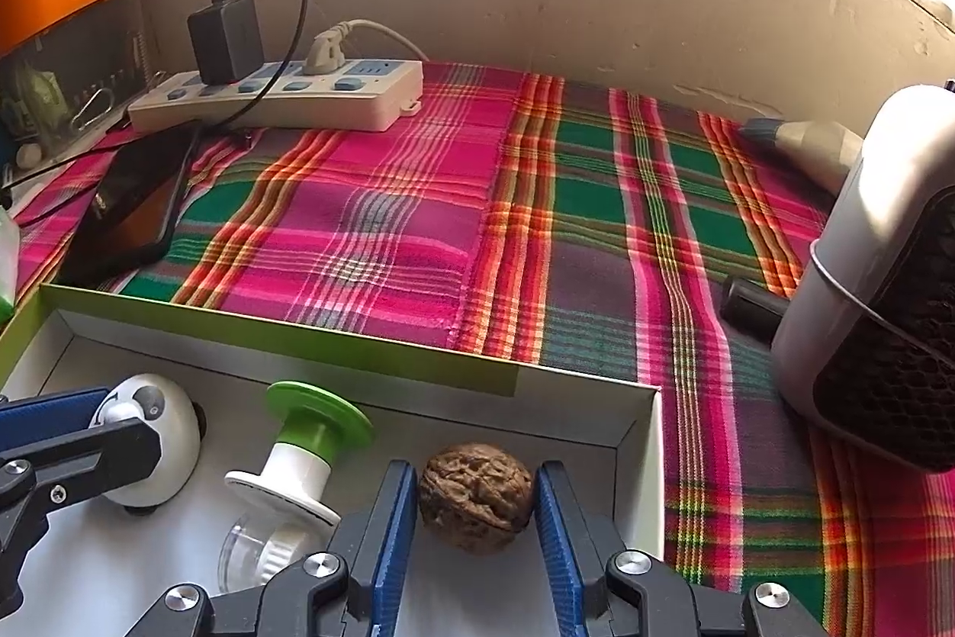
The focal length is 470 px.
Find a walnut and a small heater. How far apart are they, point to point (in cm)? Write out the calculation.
Walnut: pixel (476, 493), depth ≈ 10.8 cm
Small heater: pixel (857, 359), depth ≈ 11.1 cm
Offset in the image plane ≈ 12.5 cm
Depth offset = 11.1 - 10.8 = 0.3 cm
Straight-line distance = √(offset in the image plane² + depth offset²) = √(12.5² + 0.3²) = 12.5 cm
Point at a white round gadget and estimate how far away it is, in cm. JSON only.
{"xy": [154, 400], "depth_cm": 12.4}
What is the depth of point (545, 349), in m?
0.167
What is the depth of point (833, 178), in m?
0.233
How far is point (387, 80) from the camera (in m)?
0.260
